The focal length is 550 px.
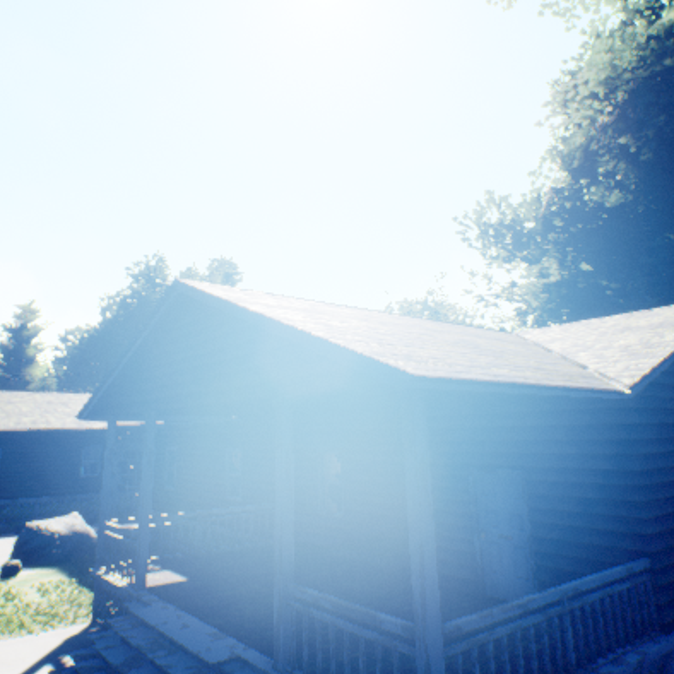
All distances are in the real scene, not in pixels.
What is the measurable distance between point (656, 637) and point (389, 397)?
498 centimetres

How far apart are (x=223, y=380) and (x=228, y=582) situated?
5192 mm

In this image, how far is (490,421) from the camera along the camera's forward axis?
11.2 meters

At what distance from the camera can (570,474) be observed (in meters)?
9.95

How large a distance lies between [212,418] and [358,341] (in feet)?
33.6

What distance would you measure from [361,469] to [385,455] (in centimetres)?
91

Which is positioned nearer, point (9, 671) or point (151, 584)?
point (9, 671)

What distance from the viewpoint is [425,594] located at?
19.1 ft

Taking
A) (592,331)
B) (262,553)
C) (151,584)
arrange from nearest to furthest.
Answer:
1. (151,584)
2. (592,331)
3. (262,553)

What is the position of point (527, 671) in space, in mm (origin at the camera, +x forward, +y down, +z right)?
(7756, 4215, 2414)

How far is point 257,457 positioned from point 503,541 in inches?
340

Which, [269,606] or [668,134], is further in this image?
[668,134]

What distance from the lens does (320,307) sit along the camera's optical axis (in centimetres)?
1085

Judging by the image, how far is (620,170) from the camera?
24.8 m

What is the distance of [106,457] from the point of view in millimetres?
13518

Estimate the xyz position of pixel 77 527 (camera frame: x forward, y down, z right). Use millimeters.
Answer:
(20255, 6731, -9364)

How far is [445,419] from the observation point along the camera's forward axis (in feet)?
39.5

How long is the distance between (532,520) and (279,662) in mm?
5192

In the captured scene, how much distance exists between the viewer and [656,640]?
8591 mm

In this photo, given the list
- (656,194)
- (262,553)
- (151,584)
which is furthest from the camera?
(656,194)

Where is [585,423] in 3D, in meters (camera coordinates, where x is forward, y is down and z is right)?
(9.78, 1.40, 4.20)

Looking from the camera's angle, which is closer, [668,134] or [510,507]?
[510,507]

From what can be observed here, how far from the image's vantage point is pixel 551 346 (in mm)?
12846
